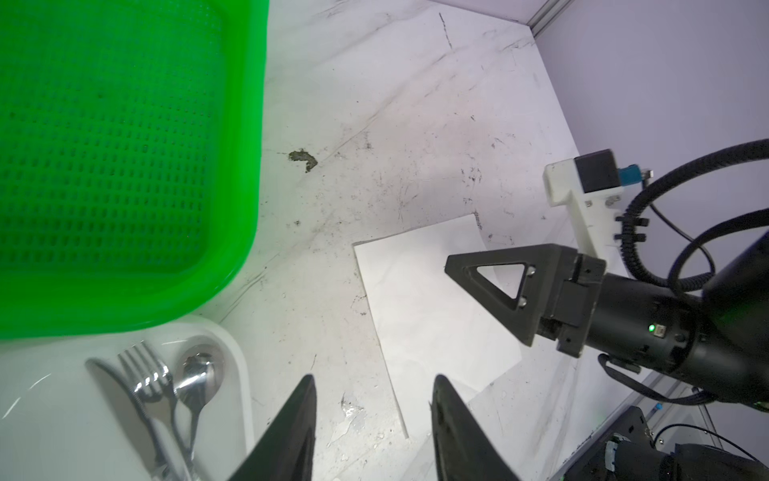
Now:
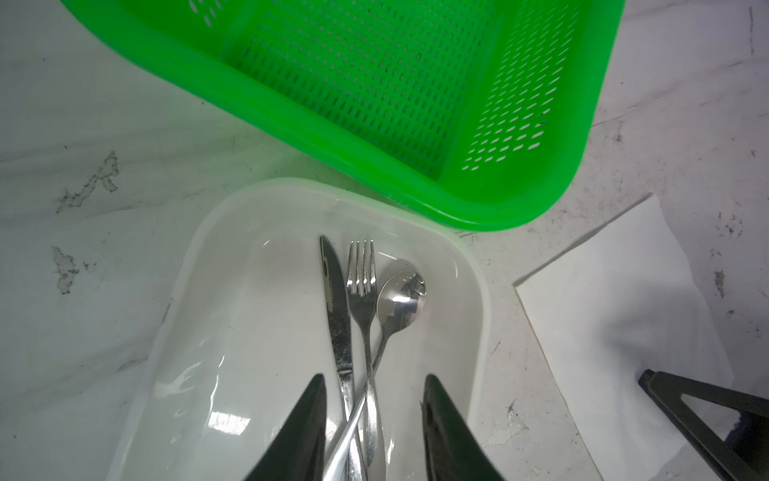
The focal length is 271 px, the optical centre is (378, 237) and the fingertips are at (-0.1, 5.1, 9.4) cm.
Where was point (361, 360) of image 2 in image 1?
[175, 450]
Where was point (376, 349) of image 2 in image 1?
[190, 431]
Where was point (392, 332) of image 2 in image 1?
[200, 408]
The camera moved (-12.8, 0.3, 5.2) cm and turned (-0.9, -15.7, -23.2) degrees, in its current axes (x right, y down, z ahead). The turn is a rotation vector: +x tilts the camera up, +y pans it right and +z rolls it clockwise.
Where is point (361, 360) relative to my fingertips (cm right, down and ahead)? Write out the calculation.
Same point in image 1: (175, 450)
Lens distortion: small
Without the rotation = (175, 450) rotated by (0.9, 15.7, 23.2) degrees = (222, 342)
Parallax in x = 222 - 361 = -139 px
Pixels from centre = 222 - 378 = -156 px
Depth = (focal length · move right - pixels from centre · move ahead) / parallax = (271 · (-12.8) - (-156) · 5.2) / (-139) = (-3468.8 - (-811.2)) / (-139) = -2657.6 / (-139) = 19.1 cm
Right of the camera ≈ -1.2 cm
Down from the camera ≈ 8.1 cm
Offset = (right, down, depth) - fingertips = (-1.2, 8.1, 19.1) - (-0.1, 5.1, 9.4) = (-1.1, 3.0, 9.7) cm
Between the fingers? no
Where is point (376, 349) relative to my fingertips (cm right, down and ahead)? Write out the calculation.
Same point in image 1: (190, 431)
Lens distortion: small
Without the rotation = (190, 431) rotated by (0.9, 15.7, 23.2) degrees = (236, 334)
Parallax in x = 236 - 376 = -140 px
Pixels from centre = 236 - 378 = -142 px
Depth = (focal length · move right - pixels from centre · move ahead) / parallax = (271 · (-12.8) - (-142) · 5.2) / (-140) = (-3468.8 - (-738.4)) / (-140) = -2730.4 / (-140) = 19.5 cm
Right of the camera ≈ -0.2 cm
Down from the camera ≈ 7.5 cm
Offset = (right, down, depth) - fingertips = (-0.2, 7.5, 19.5) - (-0.1, 5.1, 9.4) = (-0.1, 2.4, 10.1) cm
Between the fingers? no
